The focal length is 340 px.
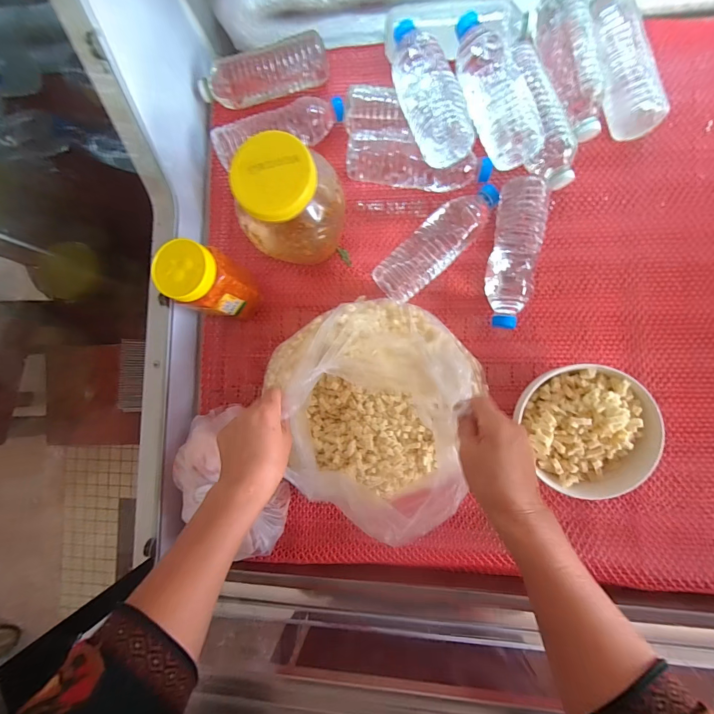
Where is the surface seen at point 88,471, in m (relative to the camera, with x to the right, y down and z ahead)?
(-0.884, 0.375, 1.134)

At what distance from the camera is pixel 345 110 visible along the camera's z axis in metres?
0.521

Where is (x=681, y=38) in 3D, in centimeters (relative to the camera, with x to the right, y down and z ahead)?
(46.7, -45.8, 49.7)

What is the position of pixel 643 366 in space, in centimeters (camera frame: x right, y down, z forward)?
(39.9, 1.3, 48.1)

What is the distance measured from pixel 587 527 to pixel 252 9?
89.4 cm

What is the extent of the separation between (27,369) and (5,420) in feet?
0.412

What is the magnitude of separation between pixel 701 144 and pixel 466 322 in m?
0.405

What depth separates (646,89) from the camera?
45.0 centimetres

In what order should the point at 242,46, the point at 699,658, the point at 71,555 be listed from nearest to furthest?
the point at 699,658, the point at 242,46, the point at 71,555

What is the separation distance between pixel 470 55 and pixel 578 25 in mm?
159

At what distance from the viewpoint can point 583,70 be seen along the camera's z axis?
1.513 ft

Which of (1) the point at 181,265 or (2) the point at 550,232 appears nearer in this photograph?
(1) the point at 181,265

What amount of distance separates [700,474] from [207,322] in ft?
2.445

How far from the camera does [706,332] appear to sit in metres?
0.464

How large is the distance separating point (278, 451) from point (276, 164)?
0.306 m

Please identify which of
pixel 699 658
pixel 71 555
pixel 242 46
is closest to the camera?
pixel 699 658

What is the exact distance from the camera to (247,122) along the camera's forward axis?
50.9 centimetres

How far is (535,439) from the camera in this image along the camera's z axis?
16.93 inches

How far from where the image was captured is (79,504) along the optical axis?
3.666 ft

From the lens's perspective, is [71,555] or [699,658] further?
[71,555]

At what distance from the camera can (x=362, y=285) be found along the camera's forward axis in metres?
0.539

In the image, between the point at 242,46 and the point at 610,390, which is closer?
the point at 610,390

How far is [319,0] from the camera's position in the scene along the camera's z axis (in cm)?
50.4
